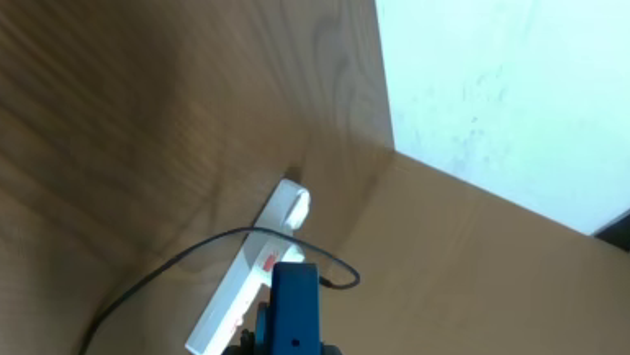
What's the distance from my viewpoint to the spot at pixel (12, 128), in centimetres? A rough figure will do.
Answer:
24 centimetres
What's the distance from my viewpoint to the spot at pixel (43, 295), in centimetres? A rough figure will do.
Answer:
31 centimetres
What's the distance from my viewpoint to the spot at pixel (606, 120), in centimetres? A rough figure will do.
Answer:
57 centimetres
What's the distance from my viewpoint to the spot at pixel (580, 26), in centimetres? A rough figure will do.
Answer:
46 centimetres
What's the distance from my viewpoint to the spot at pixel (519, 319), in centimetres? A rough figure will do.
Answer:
87 centimetres
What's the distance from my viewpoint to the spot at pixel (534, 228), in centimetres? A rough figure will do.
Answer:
92 centimetres
